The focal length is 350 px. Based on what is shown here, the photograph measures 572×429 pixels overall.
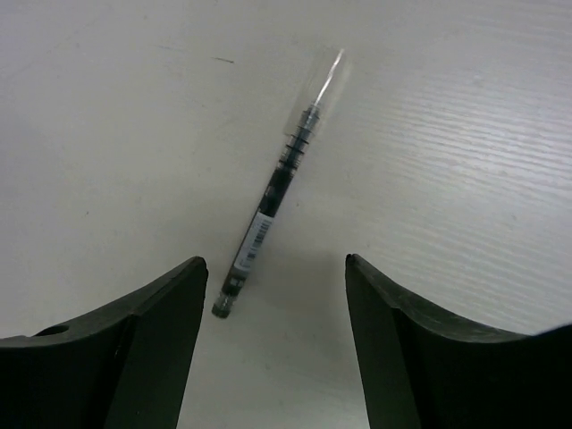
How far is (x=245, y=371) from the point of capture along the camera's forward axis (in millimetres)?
182

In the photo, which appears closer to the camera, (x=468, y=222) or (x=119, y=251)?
(x=468, y=222)

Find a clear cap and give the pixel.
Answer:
(324, 88)

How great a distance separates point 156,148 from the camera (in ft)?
0.615

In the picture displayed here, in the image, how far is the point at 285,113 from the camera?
173 millimetres

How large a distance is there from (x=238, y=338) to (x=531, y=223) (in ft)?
0.485

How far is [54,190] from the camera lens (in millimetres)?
202

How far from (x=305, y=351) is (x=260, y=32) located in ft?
0.524

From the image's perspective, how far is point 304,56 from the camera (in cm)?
17.0

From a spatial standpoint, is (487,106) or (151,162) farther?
(151,162)

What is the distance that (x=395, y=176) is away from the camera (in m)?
0.163

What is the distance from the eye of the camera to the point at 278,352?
0.178 m

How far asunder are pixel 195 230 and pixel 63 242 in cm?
8.4

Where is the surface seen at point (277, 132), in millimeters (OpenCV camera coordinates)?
(-5, -41, 174)

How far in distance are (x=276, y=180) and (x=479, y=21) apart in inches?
4.47

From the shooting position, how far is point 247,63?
0.176m

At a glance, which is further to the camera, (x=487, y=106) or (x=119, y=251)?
(x=119, y=251)

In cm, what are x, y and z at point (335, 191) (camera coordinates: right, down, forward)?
(2.3, -1.2, 16.9)
